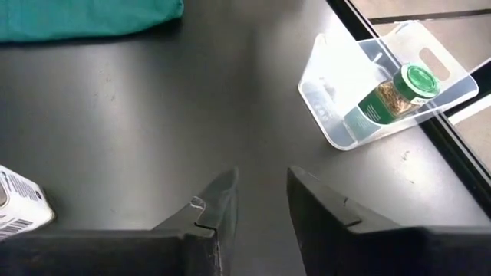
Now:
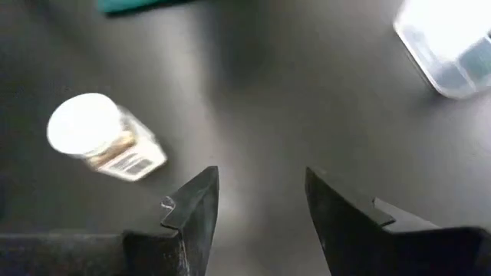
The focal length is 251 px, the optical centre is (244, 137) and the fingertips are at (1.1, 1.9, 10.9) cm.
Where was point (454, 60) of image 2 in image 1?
[342, 118]
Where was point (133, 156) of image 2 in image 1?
[3, 218]
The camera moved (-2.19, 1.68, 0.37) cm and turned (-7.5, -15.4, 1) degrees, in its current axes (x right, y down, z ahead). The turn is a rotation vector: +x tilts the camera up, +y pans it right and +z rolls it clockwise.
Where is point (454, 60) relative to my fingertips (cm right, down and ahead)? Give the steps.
In image 1: (342, 118)
Lens distortion: small, but the shift is too small to rely on once the turn is undone
Depth by eye ≈ 25.1 cm
Right of the camera ≈ 21.4 cm
Down from the camera ≈ -7.7 cm
From the fingertips = (right, down, depth) - fingertips = (21.4, -7.7, 25.1) - (1.1, 1.9, 10.9) = (20.3, -9.6, 14.2) cm
Between the fingers? no
